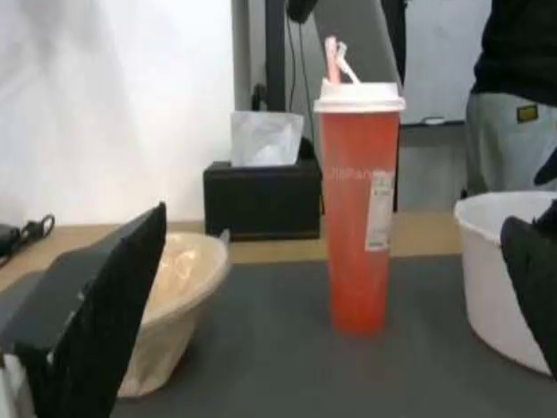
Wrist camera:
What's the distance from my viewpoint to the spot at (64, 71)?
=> About 88 cm.
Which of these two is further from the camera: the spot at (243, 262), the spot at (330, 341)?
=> The spot at (243, 262).
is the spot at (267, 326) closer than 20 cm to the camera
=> No.
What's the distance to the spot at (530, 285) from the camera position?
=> About 11 cm.
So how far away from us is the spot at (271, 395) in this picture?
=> About 36 cm.
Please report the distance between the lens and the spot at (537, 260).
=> About 11 cm.
